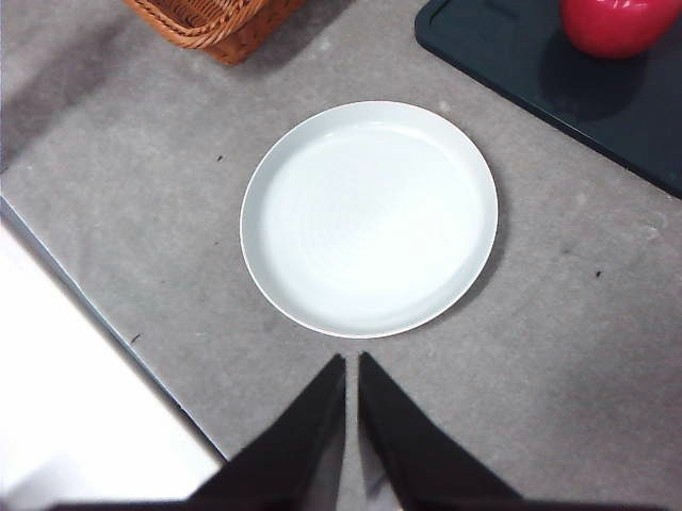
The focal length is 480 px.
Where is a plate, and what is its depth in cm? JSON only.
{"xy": [368, 226], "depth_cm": 35.6}
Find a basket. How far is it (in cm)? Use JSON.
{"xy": [228, 29], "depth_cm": 37.6}
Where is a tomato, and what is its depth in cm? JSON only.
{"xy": [610, 29], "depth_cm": 32.3}
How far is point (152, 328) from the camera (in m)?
0.36
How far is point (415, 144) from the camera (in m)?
0.37
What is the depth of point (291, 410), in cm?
9.2
